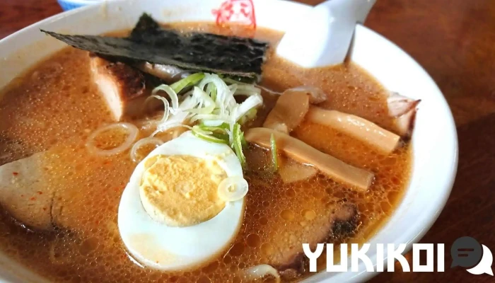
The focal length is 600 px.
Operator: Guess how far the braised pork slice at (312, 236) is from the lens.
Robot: That's 7.8 in.
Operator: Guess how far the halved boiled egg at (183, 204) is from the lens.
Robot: That's 7.8 in.
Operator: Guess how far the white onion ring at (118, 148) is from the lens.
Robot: That's 9.0 in.
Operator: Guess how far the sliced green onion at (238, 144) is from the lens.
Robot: That's 8.6 in.
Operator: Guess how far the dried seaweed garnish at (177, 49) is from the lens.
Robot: That's 10.4 in.
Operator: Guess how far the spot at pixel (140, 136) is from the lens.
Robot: That's 9.2 in.
